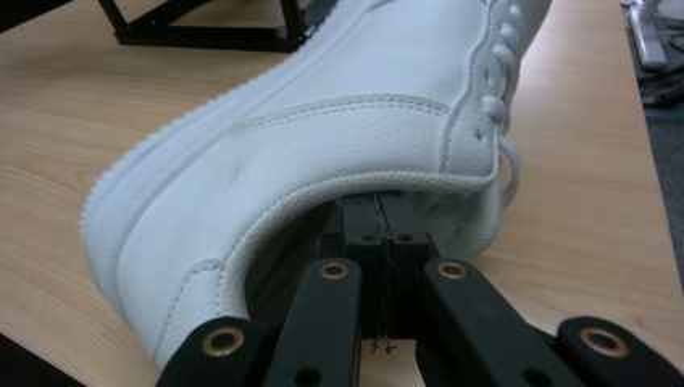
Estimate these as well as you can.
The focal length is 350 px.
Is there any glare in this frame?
Yes, there's a soft bright reflection on the tabletop toward the upper right.
From this vantage point, how far off is the white shoe at (323, 153)? Round it.
4 inches
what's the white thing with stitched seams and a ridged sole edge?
a sneaker
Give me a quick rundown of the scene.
A white lace-up shoe lies on a light wood-grain table, with the black gripper's jaws at its ankle opening. A black frame stands on the table at the top left. Past the table's right edge there's a dark floor with some grey and black items on it.
Could you estimate how far the surface at (417, 273) is from the camera? Round it.
3 inches
Find the depth of the surface at (350, 202). Round it.
4 inches
